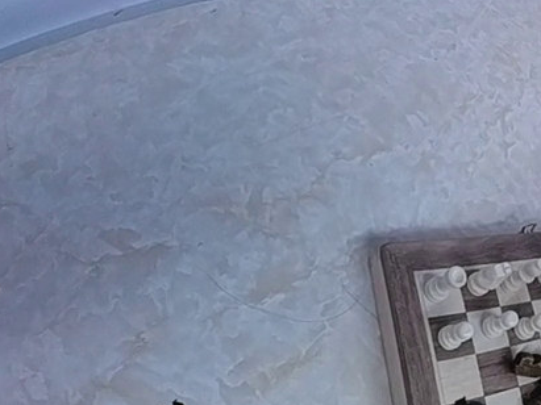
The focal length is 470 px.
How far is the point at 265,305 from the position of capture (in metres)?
0.30

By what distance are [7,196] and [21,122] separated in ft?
0.21

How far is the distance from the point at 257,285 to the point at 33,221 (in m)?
0.16

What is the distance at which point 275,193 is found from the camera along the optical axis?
337 mm

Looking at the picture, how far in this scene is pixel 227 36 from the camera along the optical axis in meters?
0.40

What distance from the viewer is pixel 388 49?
0.43 metres

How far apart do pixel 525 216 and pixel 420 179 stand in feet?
0.35

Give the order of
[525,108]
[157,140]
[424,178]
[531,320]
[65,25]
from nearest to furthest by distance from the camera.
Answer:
[531,320], [157,140], [424,178], [65,25], [525,108]

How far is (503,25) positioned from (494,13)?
0.02 metres

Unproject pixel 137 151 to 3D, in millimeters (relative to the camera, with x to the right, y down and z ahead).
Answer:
(-99, -37, 334)

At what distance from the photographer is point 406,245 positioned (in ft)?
1.01

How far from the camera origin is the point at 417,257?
304 millimetres

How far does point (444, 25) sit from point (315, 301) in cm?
35.1

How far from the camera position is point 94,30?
1.252 ft

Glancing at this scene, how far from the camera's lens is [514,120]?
421mm

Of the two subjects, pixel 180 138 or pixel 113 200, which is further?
pixel 180 138

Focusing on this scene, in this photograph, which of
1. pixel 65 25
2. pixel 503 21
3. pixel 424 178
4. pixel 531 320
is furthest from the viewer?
pixel 503 21

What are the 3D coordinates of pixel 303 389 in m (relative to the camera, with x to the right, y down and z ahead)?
(0.019, 0.118, 0.277)

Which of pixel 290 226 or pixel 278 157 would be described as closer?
pixel 290 226

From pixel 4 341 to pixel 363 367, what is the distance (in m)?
0.23

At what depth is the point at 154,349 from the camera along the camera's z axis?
10.80 inches

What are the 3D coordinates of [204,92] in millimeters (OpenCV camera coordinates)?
(-54, -88, 368)
